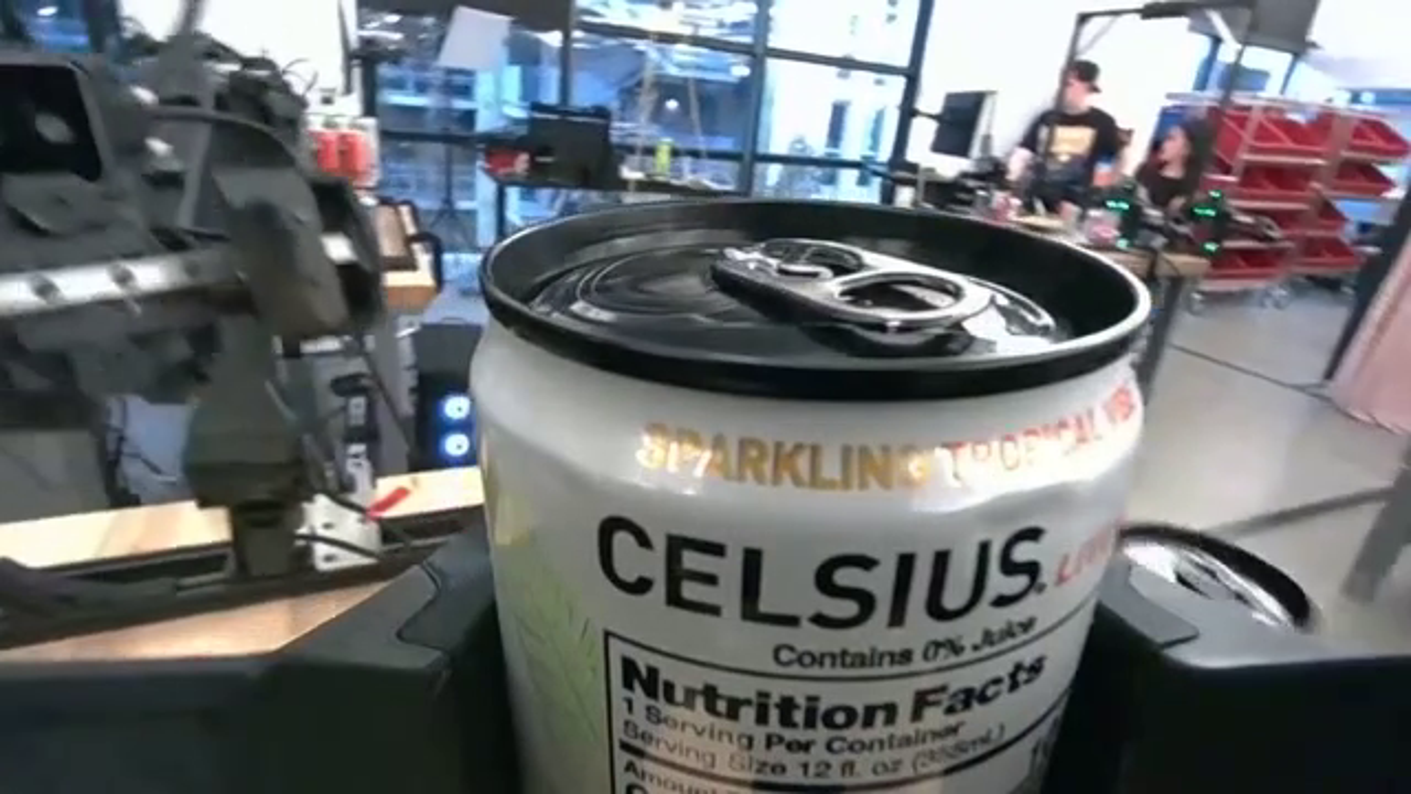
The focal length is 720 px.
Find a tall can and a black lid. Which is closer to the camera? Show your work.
Tall can: at (805, 389), depth ≈ 4.9 cm
Black lid: at (746, 296), depth ≈ 7.1 cm
Depths: 4.9 < 7.1
Answer: tall can
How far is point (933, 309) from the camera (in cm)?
6.8
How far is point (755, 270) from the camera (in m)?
0.075
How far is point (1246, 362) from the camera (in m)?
4.292
